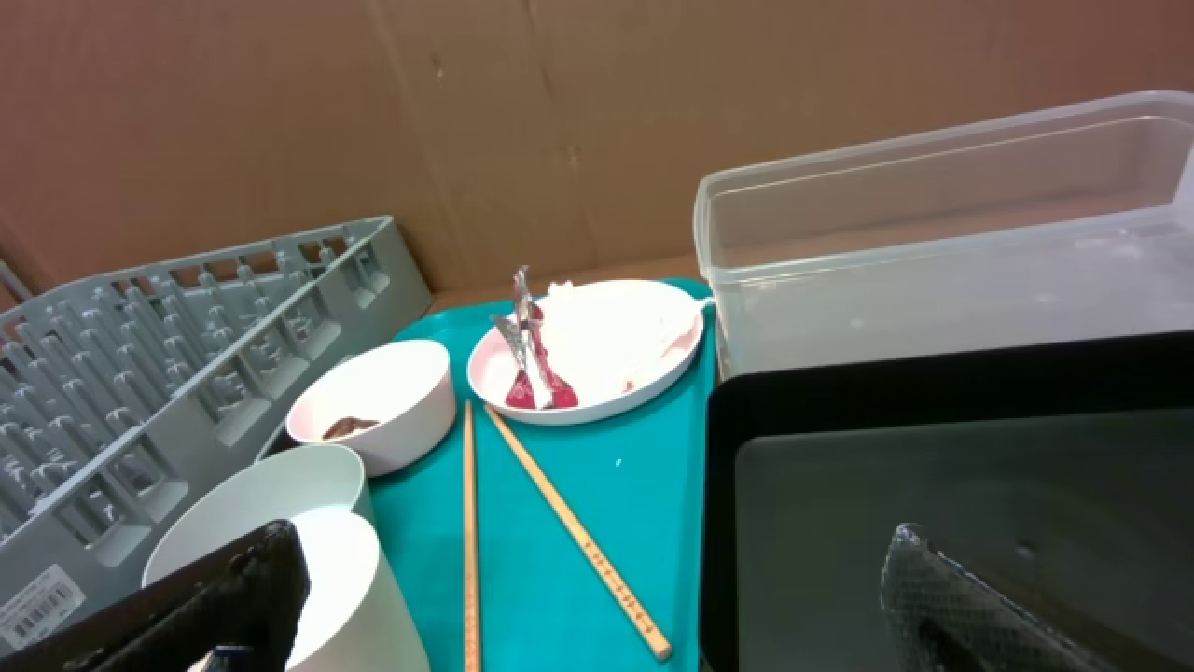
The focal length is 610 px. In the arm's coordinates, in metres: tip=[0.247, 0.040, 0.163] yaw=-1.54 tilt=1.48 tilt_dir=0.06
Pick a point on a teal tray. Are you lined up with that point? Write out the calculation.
Teal tray: at (624, 463)
Going straight down, the gripper lands: below the picture
Gap right in the picture: about -0.024 m
Gap up in the picture: about 0.212 m
Picture right, in the arm's axes = (cos(yaw), sin(yaw)) = (cos(-1.54), sin(-1.54)) = (0.031, -1.000)
Picture up, in the arm's axes = (-sin(yaw), cos(yaw)) = (1.000, 0.031)
Move = gap right * picture right + gap up * picture up = -0.024 * (0.031, -1.000) + 0.212 * (1.000, 0.031) = (0.211, 0.031) m
Target = tip + move = (0.247, 0.040) + (0.211, 0.031) = (0.458, 0.071) m
Length of the move = sqrt(0.211^2 + 0.031^2) = 0.213 m
Lined up (within 0.02 m)? 0.213 >= 0.02, so no
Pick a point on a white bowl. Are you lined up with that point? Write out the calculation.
White bowl: at (387, 385)
Going straight down, the gripper lands: below the picture
Gap right in the picture: about -0.204 m
Gap up in the picture: about 0.320 m
Picture right, in the arm's axes = (cos(yaw), sin(yaw)) = (cos(-1.54), sin(-1.54)) = (0.031, -1.000)
Picture up, in the arm's axes = (-sin(yaw), cos(yaw)) = (1.000, 0.031)
Move = gap right * picture right + gap up * picture up = -0.204 * (0.031, -1.000) + 0.320 * (1.000, 0.031) = (0.314, 0.214) m
Target = tip + move = (0.247, 0.040) + (0.314, 0.214) = (0.561, 0.254) m
Length of the move = sqrt(0.314^2 + 0.214^2) = 0.380 m
Lined up (within 0.02 m)? 0.380 >= 0.02, so no
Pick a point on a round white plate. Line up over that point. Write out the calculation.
Round white plate: at (631, 305)
Going straight down, the gripper lands: below the picture
Gap right in the picture: about -0.010 m
Gap up in the picture: about 0.394 m
Picture right, in the arm's axes = (cos(yaw), sin(yaw)) = (cos(-1.54), sin(-1.54)) = (0.031, -1.000)
Picture up, in the arm's axes = (-sin(yaw), cos(yaw)) = (1.000, 0.031)
Move = gap right * picture right + gap up * picture up = -0.010 * (0.031, -1.000) + 0.394 * (1.000, 0.031) = (0.394, 0.022) m
Target = tip + move = (0.247, 0.040) + (0.394, 0.022) = (0.641, 0.062) m
Length of the move = sqrt(0.394^2 + 0.022^2) = 0.395 m
Lined up before moving (within 0.02 m)? 0.395 >= 0.02, so no
